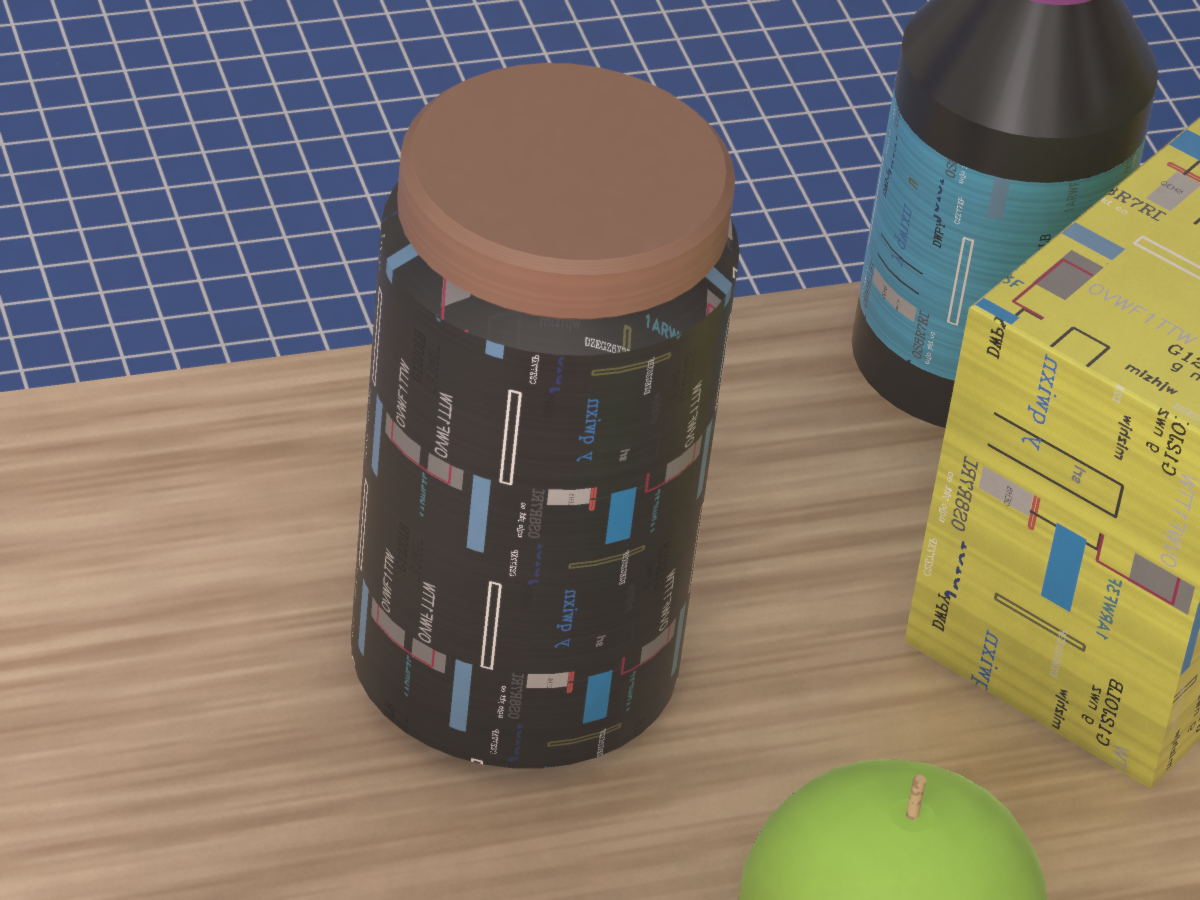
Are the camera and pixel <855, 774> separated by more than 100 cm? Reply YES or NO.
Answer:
NO
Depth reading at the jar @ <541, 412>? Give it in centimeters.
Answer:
83.9 cm
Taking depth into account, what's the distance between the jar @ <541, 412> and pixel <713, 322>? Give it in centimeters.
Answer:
3.9 cm
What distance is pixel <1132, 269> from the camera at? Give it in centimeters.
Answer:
90.2 cm
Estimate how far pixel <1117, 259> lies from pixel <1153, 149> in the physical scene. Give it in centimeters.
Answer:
125.5 cm
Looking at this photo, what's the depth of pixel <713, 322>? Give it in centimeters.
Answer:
84.7 cm
